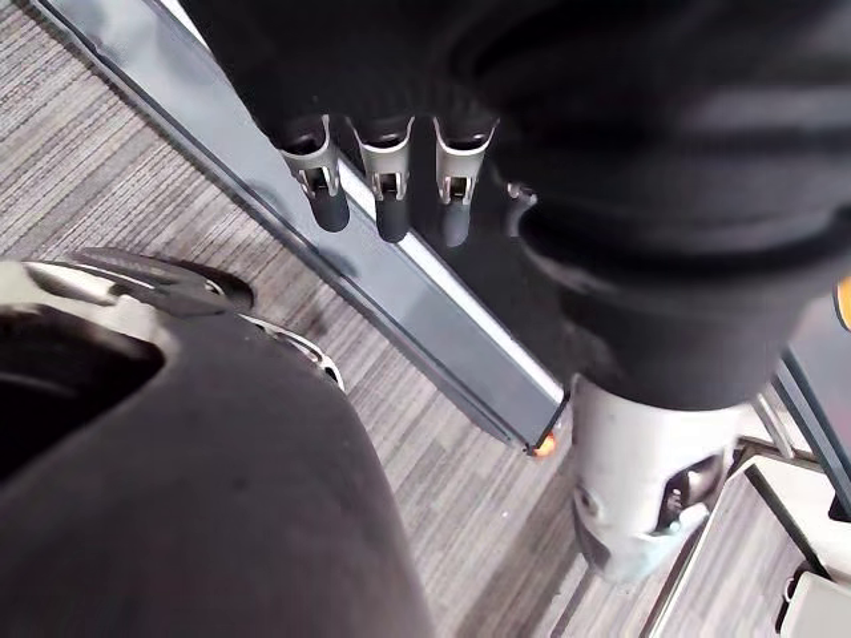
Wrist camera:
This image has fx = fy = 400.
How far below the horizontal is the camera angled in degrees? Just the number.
69

